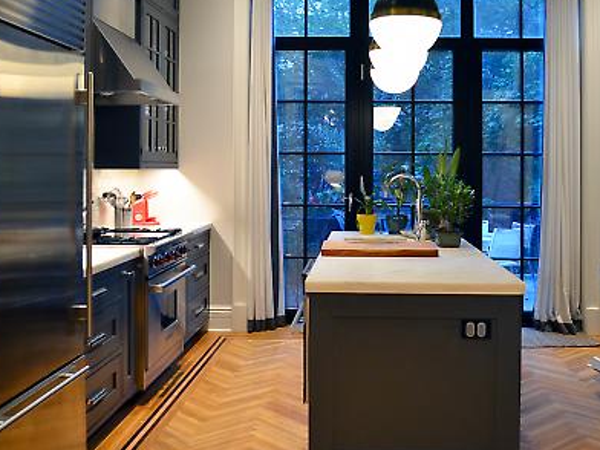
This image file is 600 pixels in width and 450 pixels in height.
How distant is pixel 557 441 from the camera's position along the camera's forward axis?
3894mm

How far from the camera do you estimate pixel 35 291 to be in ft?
8.90

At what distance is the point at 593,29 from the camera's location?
629 centimetres

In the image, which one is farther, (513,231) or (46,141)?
(513,231)

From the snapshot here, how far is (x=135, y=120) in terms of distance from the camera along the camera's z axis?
17.0ft

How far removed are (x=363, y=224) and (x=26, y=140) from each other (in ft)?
9.64

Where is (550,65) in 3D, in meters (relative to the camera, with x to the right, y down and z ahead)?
(2.05, -1.31, 6.41)

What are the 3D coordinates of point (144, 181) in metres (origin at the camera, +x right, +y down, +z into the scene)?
(-1.24, -0.35, 6.33)

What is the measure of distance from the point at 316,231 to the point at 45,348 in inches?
163

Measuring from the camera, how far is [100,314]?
375 cm

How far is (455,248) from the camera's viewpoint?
4482 mm

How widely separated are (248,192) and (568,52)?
2847 millimetres

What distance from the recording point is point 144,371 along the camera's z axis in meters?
4.39

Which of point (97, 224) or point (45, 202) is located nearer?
point (45, 202)

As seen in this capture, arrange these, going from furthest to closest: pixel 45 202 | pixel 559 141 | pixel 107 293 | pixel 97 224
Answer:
1. pixel 559 141
2. pixel 97 224
3. pixel 107 293
4. pixel 45 202

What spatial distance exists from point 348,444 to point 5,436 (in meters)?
1.31

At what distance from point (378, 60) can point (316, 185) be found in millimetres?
2666

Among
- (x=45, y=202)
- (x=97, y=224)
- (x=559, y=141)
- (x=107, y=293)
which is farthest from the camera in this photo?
(x=559, y=141)

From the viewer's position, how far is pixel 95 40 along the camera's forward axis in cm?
428

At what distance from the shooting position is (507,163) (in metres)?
6.74

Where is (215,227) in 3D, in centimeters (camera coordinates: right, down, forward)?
(-71, 2, 658)

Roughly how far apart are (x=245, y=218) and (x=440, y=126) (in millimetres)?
1851

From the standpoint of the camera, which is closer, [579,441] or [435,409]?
[435,409]
